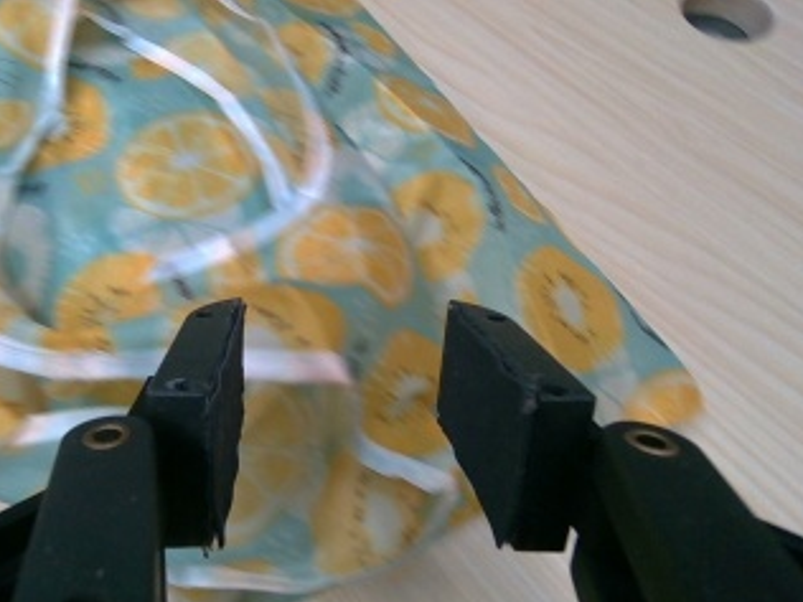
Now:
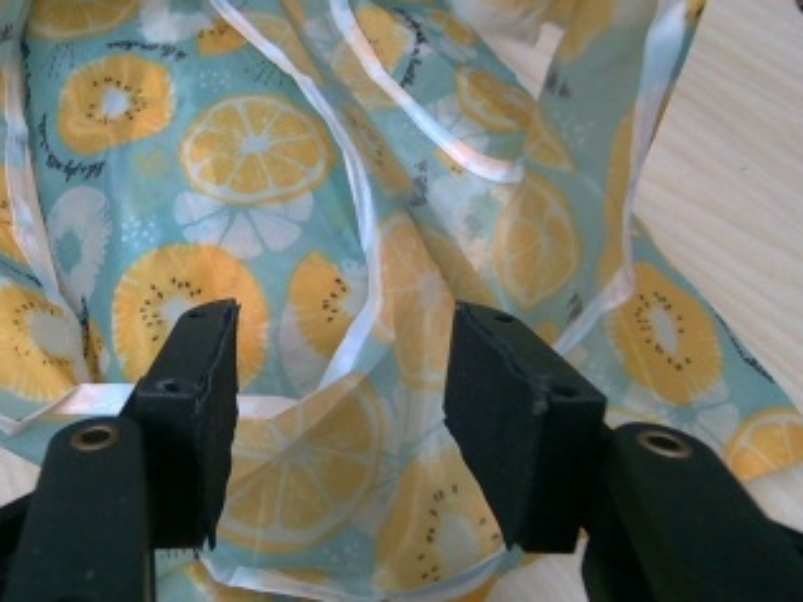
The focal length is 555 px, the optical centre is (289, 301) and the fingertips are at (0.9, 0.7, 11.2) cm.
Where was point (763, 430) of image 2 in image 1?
[658, 392]
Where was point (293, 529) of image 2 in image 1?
[237, 523]
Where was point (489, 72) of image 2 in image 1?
[407, 79]
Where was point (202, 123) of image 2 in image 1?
[136, 143]
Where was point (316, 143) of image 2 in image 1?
[242, 157]
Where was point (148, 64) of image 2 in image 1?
[84, 89]
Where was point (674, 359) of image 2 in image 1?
[580, 333]
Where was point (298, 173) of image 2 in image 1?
[226, 185]
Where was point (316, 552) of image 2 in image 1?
[258, 541]
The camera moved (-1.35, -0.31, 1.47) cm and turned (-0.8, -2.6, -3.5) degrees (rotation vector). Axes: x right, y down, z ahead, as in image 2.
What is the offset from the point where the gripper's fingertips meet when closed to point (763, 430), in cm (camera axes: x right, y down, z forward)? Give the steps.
Match in image 1: (658, 392)
Lens distortion: small
Without the rotation = (658, 392) rotated by (0.8, 2.6, 3.5) degrees = (688, 411)
Disparity in x = 688 - 763 = -75 px
Pixels from centre = 688 - 289 = 399 px
Depth = (focal length * move right - pixels from centre * move ahead) / disparity = (555 * (-1.35) - 399 * 1.47) / (-75) = (-749.25 - 586.53) / (-75) = -1335.78 / (-75) = 17.8 cm
Right of the camera: about 15.4 cm
Down from the camera: about 4.2 cm
Offset = (right, down, depth) - fingertips = (15.4, 4.2, 17.8) - (0.9, 0.7, 11.2) = (14.5, 3.5, 6.6) cm
Is that point where the fingertips would close? no
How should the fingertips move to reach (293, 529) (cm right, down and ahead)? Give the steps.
Match in image 1: (237, 523)
Lens distortion: small
Without the rotation = (237, 523) rotated by (0.8, 2.6, 3.5) degrees = (249, 510)
Disparity in x = 249 - 293 = -44 px
Pixels from centre = 249 - 289 = -40 px
Depth = (focal length * move right - pixels from centre * move ahead) / disparity = (555 * (-1.35) - (-40) * 1.47) / (-44) = (-749.25 - (-58.8)) / (-44) = -690.45 / (-44) = 15.7 cm
Right of the camera = (x - centre x) * depth / focal length = (293 - 289) * 15.7 / 555 = 0.1 cm
Down from the camera = (y - centre y) * depth / focal length = (529 - 301) * 15.7 / 555 = 6.4 cm
Offset = (right, down, depth) - fingertips = (0.1, 6.4, 15.7) - (0.9, 0.7, 11.2) = (-0.8, 5.7, 4.5) cm
Is that point where the fingertips would close? no
